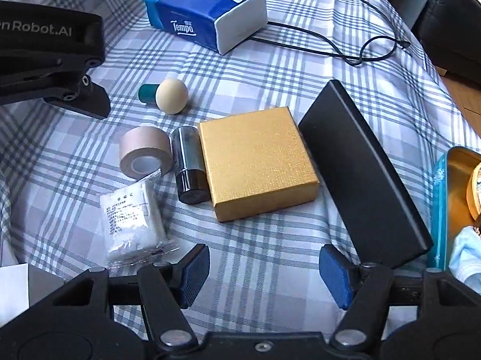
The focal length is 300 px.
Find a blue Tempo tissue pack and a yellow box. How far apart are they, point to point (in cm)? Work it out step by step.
Blue Tempo tissue pack: at (198, 11), depth ≈ 32.7 cm
Yellow box: at (258, 163), depth ≈ 23.9 cm
Offset across the image ≈ 21.6 cm
Depth offset = 32.7 - 23.9 = 8.8 cm
Total distance = √(offset across the image² + depth offset²) = √(21.6² + 8.8²) = 23.3 cm
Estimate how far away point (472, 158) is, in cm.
29.4
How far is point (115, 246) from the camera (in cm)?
20.8
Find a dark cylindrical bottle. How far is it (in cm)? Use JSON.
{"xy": [190, 169], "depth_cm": 24.6}
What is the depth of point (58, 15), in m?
0.07
